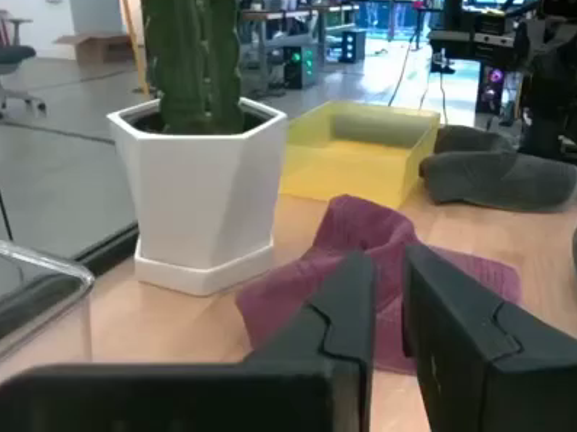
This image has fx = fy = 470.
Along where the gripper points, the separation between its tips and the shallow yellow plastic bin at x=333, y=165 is 0.423 metres.
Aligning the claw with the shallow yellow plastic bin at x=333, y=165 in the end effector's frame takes 0.019 metres left and 0.121 metres down.
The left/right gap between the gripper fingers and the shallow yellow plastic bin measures 0.019 metres left.
